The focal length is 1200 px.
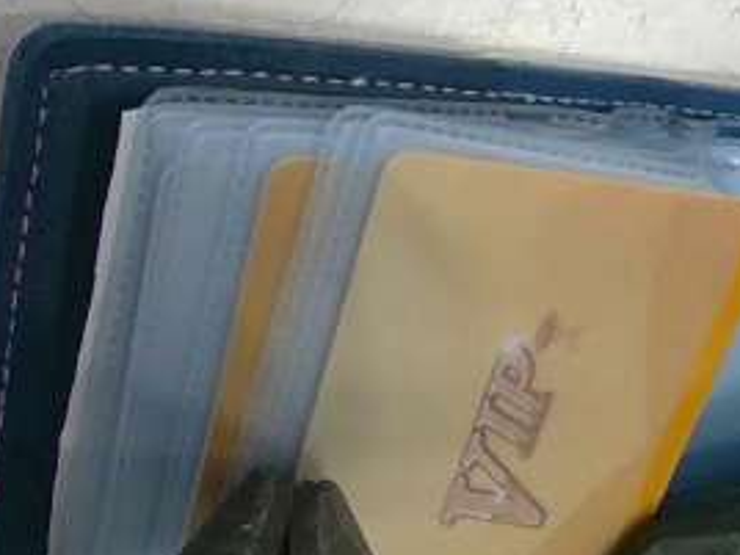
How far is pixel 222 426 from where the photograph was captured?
141mm

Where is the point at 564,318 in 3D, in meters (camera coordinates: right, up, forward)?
(0.024, -0.005, 0.151)

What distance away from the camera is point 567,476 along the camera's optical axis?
164 millimetres

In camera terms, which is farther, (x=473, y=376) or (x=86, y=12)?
(x=473, y=376)

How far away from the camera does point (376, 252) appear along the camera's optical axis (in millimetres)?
137

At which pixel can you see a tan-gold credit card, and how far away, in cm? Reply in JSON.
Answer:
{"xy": [534, 407], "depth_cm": 15.6}

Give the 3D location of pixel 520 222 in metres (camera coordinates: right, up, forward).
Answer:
(0.018, 0.006, 0.142)

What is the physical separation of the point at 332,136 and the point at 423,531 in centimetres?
6.0

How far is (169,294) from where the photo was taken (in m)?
0.131

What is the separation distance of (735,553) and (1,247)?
4.22 inches

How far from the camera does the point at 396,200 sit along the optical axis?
0.441 ft

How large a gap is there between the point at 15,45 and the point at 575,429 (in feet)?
0.285

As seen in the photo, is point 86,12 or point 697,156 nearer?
point 86,12

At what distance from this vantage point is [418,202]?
0.136 metres

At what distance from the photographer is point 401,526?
0.521ft

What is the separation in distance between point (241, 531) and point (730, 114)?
94 mm

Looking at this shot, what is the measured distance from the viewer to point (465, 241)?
0.140m
